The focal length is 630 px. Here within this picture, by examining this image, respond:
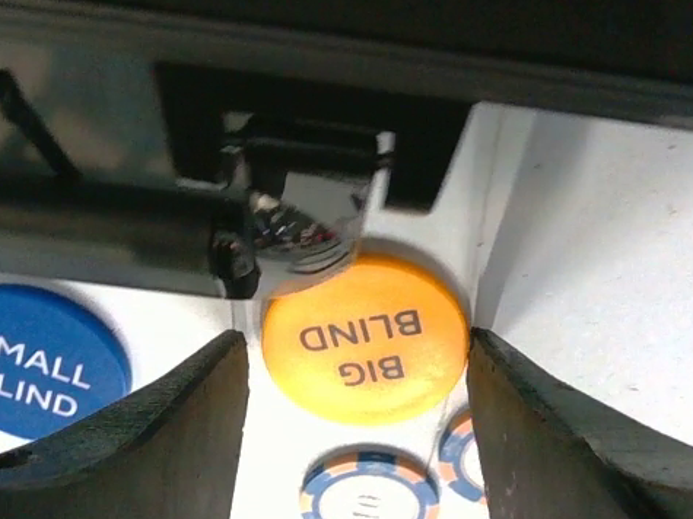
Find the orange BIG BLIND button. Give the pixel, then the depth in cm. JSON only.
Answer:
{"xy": [365, 338], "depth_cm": 14.1}

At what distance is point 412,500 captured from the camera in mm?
176

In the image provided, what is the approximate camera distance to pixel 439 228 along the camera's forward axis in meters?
0.134

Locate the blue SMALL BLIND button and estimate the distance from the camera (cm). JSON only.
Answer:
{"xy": [29, 359], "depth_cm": 15.4}

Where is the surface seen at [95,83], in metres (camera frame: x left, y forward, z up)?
(0.048, 0.122, 0.034)

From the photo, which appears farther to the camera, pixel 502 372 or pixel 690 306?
pixel 690 306

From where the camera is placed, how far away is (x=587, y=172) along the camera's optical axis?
0.127 m

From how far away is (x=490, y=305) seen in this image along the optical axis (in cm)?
14.4

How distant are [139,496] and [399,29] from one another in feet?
0.197

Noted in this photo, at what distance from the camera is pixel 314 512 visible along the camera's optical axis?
18.0cm

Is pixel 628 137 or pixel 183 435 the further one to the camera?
pixel 628 137

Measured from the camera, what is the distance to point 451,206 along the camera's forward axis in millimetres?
132

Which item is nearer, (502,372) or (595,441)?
(595,441)

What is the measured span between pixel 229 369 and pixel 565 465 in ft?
0.223

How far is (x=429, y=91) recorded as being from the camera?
67 millimetres

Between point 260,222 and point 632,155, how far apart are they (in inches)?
3.01

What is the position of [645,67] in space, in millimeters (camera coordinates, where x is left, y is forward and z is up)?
(-31, 64, 20)

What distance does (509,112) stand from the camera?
12.1cm

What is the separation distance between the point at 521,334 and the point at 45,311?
4.42 inches
